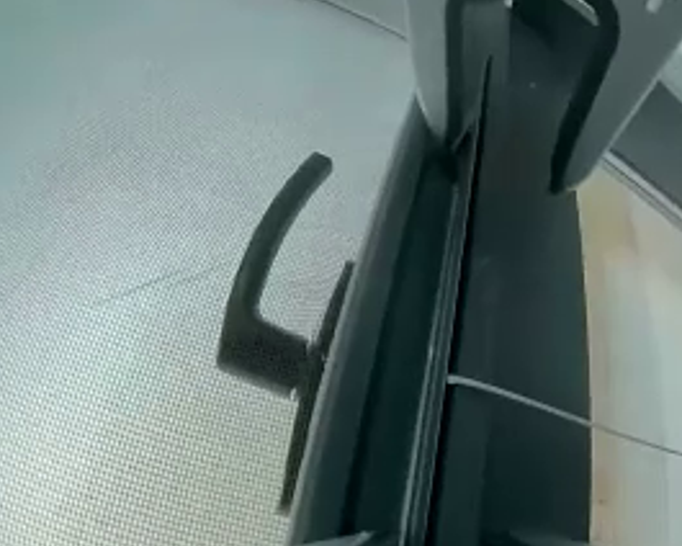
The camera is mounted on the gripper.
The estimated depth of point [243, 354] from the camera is 16.2 cm.
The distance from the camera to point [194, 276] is 19.9 cm.
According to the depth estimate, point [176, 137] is 24.1 cm from the camera.
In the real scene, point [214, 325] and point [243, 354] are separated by 3.5 cm, point to point.
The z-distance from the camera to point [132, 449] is 15.3 cm.
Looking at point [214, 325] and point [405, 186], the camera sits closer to point [405, 186].
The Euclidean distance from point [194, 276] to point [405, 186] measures 11.5 cm.
